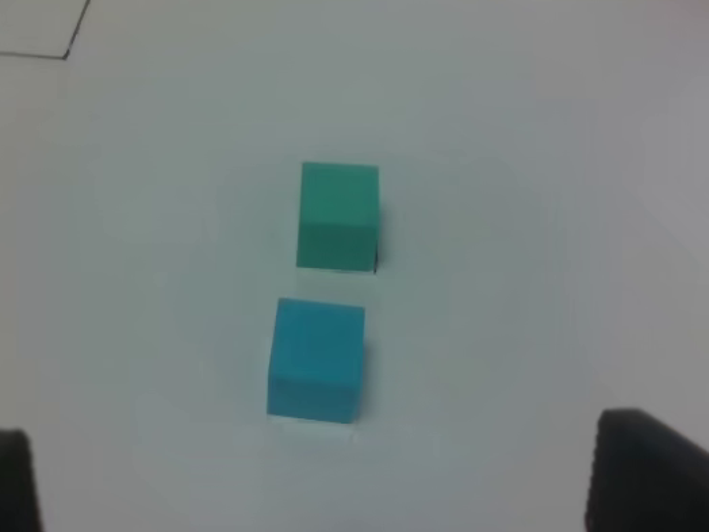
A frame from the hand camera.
The small plain blue cube near (317, 355) — depth (centimeters)?
35.9
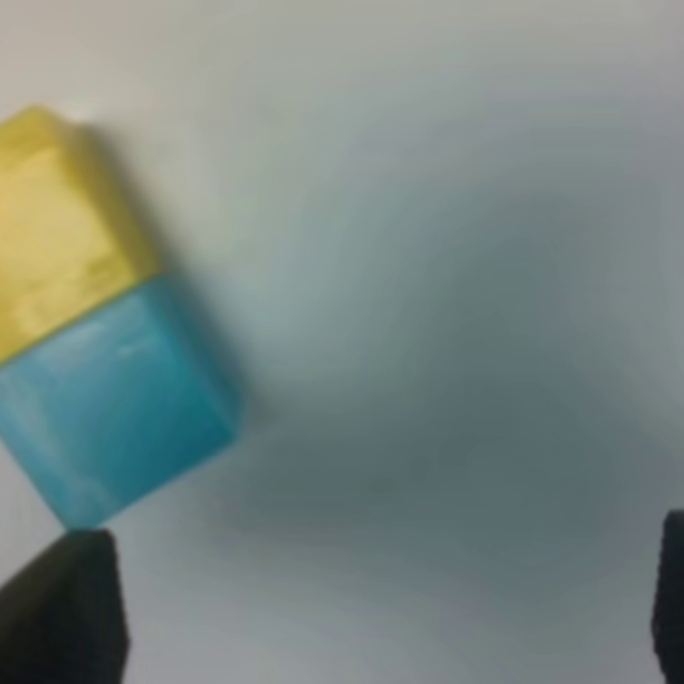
The yellow cube near (16, 235) — depth (centimeters)?
17.3
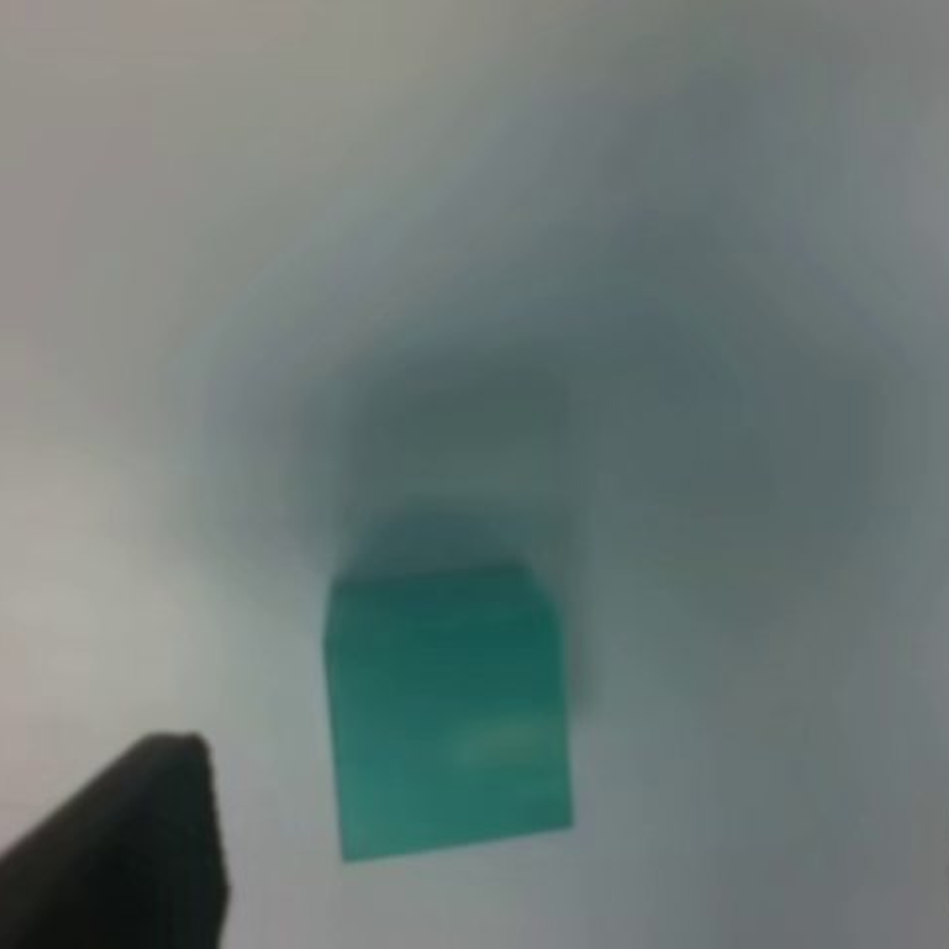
The teal-green cube near (441, 661) — depth (centimeters)?
19.8
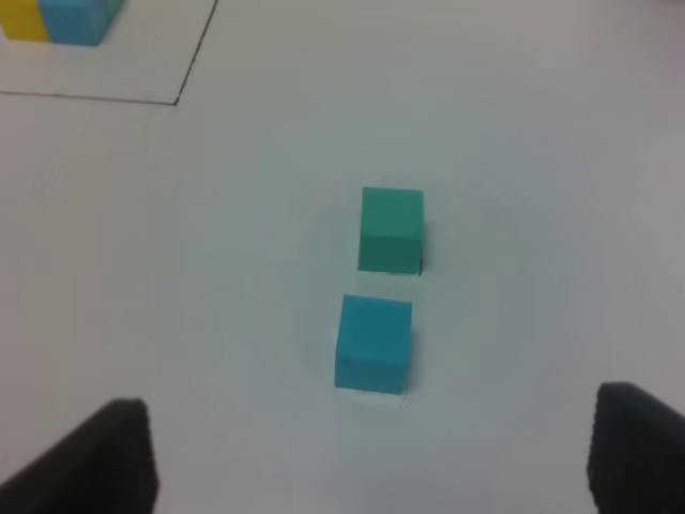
The teal-green cube near (391, 240) — depth (centimeters)?
40.9
